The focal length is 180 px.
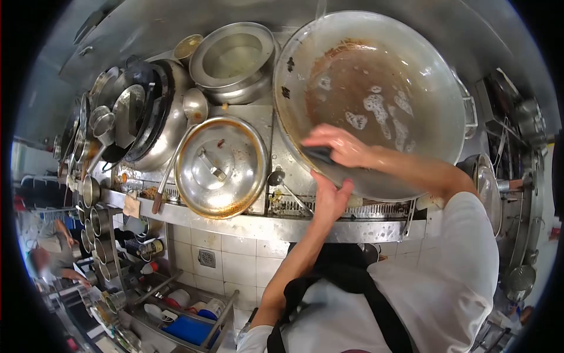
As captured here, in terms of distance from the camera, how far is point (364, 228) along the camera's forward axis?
0.571 metres

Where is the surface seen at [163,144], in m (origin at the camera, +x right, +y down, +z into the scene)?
(-0.512, -0.120, 0.599)

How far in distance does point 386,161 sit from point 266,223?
1.392 feet

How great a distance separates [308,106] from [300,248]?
37.1 centimetres

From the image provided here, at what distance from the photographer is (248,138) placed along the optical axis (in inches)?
23.68

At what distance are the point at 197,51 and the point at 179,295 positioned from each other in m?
1.663

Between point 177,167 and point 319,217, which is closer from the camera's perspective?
point 319,217

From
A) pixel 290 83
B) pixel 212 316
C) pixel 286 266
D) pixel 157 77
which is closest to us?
pixel 286 266

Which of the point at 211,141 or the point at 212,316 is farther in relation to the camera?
the point at 212,316

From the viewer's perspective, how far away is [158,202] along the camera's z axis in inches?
22.71

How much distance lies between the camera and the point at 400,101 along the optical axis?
18.93 inches

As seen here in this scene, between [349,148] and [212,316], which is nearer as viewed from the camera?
[349,148]

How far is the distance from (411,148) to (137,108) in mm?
1087

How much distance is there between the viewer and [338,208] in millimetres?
347

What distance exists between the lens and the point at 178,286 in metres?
1.114

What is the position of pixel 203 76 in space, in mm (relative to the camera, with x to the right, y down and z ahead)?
(-319, -359, 540)

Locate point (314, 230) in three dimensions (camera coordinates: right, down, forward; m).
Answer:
(0.049, 0.113, 0.355)

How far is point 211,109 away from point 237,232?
1.580ft

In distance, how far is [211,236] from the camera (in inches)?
53.97

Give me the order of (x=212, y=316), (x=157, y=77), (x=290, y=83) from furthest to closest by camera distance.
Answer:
(x=212, y=316) → (x=157, y=77) → (x=290, y=83)

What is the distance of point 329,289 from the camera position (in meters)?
0.284

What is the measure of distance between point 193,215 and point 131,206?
14.23 inches

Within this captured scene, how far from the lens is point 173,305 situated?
3.157ft
